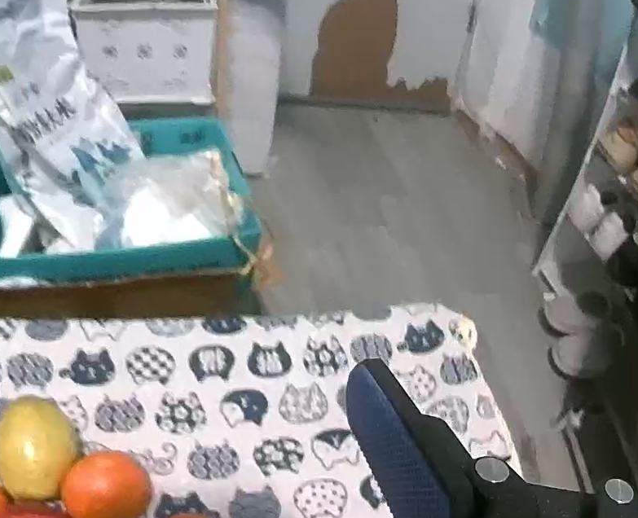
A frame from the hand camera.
Compared to point (x=213, y=226), how much farther from the lens is point (x=411, y=86)? ~1187 mm
Compared to point (x=129, y=377), how much farther from the lens is point (x=182, y=295)? ~212 mm
Compared to point (x=50, y=3), how much farther from the lens is point (x=94, y=131)? ~100 mm
Guess how far point (x=94, y=297) is from the lens. ~561 mm
Using depth, how far is point (x=50, y=3) from point (x=411, y=86)? ~1472 mm
Can you measure point (x=94, y=131) to point (x=129, y=377)? ~380 mm
